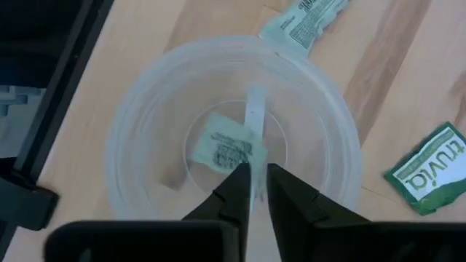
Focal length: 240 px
[request] Need the left-right offset of the green packet located at (427, 177) wrt the fingertips. [meters]
[reply] 0.11 metres to the right.
[request] I need the distance between the fingertips and the Truvia packet located at (292, 30). [meters]
[reply] 0.09 metres.
[request] How far in front of the end effector tip, along its axis, is the green packet located at (427, 177)? [meters]
[reply] 0.03 metres.
